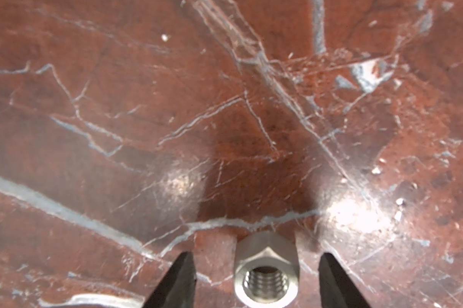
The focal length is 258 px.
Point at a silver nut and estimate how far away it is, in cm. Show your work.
Location: (266, 275)
Edge pixels: (234, 270), (298, 272)
Apparent span = sqrt((298 - 234)^2 + (272 - 270)^2) = 64 px
Physical span ≈ 2.3 cm
Distance = focal length * physical span / apparent span = 258 * 2.3 / 64 = 9.3 cm
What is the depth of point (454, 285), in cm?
10.7
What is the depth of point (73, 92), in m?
0.086
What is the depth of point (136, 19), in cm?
7.9
